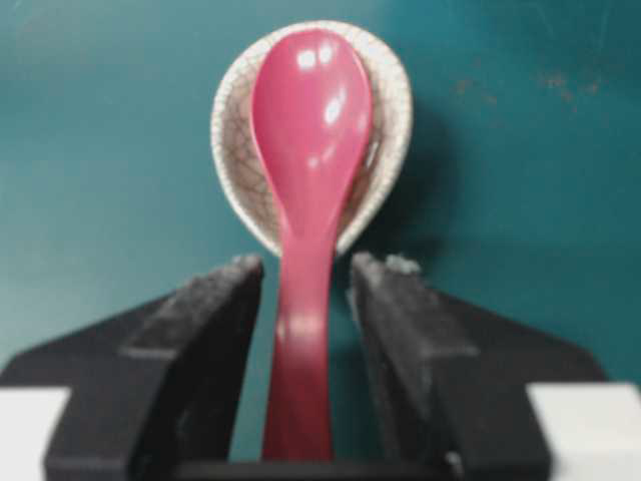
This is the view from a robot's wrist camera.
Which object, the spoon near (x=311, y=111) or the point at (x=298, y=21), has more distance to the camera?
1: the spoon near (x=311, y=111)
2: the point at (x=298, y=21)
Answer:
2
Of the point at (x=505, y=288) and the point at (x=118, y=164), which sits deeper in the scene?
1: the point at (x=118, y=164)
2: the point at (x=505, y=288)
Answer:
1
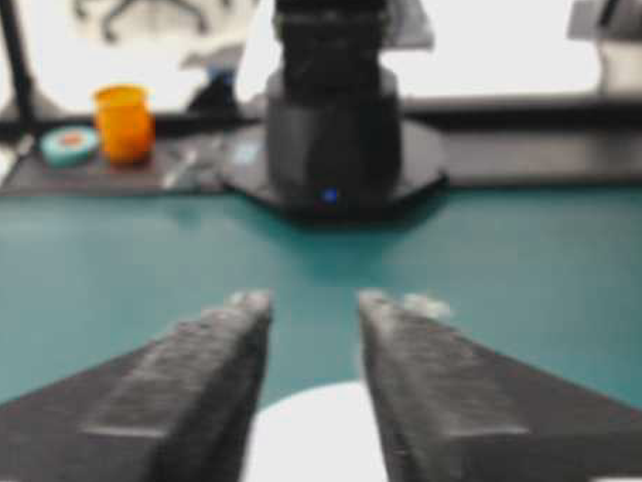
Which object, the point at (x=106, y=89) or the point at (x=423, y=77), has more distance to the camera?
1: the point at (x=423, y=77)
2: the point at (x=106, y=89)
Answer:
1
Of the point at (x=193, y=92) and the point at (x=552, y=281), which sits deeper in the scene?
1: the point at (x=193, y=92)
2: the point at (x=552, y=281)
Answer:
1
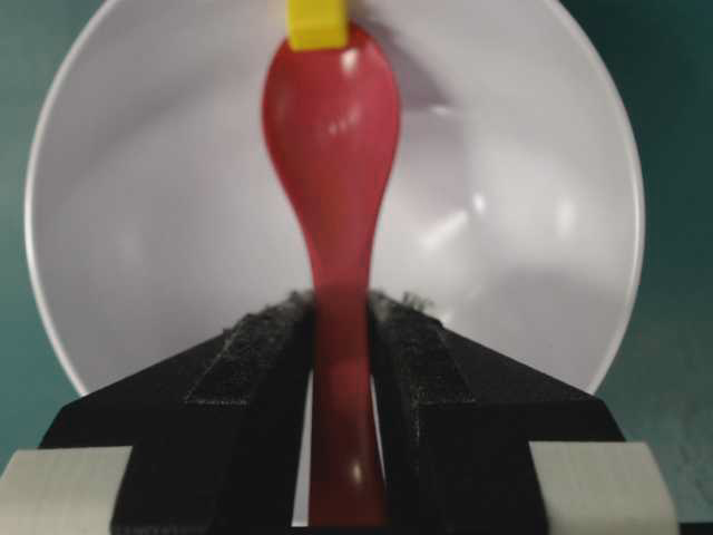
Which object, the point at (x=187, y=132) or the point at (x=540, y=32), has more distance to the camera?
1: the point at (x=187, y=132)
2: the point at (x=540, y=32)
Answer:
1
